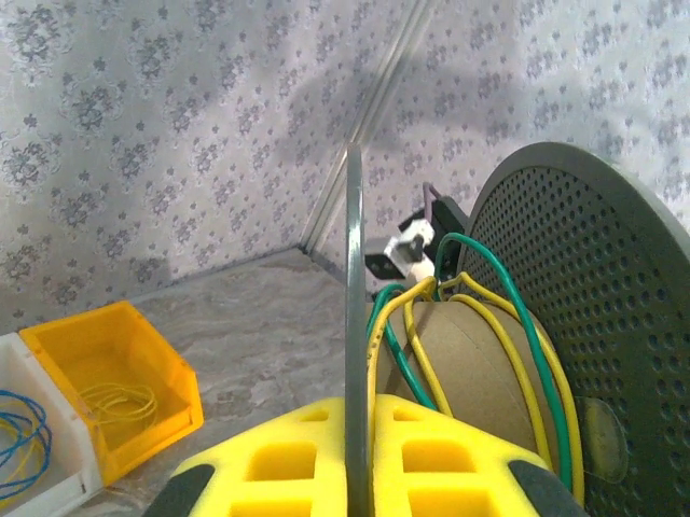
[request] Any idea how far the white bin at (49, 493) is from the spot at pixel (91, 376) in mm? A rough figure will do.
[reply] That's roughly 165mm.
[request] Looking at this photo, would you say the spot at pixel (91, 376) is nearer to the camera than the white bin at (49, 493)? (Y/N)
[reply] N
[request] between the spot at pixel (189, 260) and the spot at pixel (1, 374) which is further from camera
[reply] The spot at pixel (189, 260) is more distant.
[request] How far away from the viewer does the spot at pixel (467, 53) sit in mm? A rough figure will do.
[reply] 763mm from the camera.
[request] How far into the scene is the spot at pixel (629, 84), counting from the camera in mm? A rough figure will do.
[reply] Looks like 651mm.
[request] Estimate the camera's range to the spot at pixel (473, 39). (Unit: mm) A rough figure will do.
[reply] About 751mm.
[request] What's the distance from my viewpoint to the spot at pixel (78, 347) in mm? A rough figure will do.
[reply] Around 505mm.
